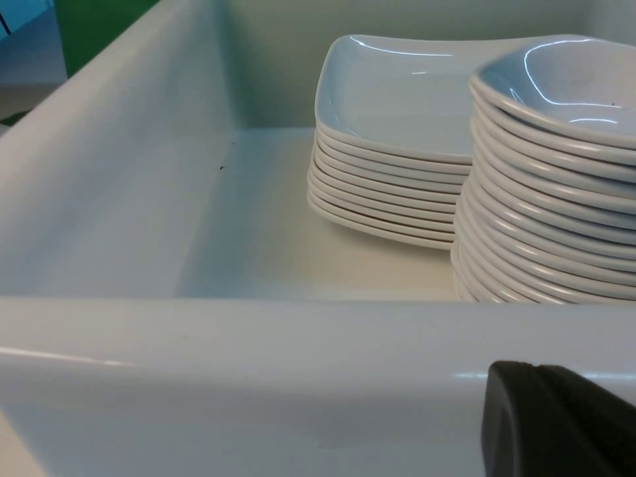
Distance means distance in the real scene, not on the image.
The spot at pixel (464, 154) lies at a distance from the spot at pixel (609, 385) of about 25.9 cm.
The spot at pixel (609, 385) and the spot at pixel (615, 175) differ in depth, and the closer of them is the spot at pixel (609, 385).
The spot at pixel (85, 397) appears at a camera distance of 14.8 cm.
